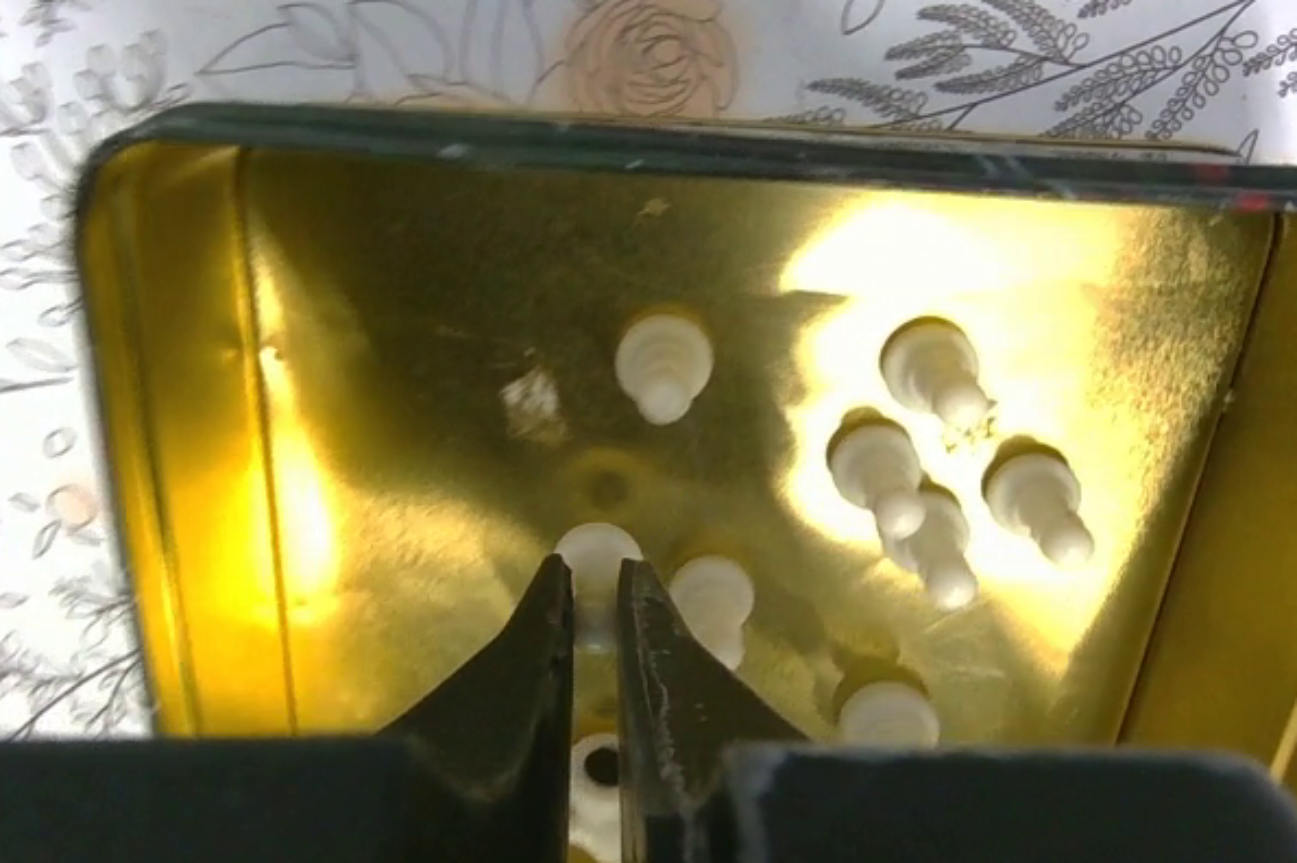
> Quick one: depth of the small cream pawn near 1029,491? Measure in centimetres. Roughly is fine. Digits only.
16
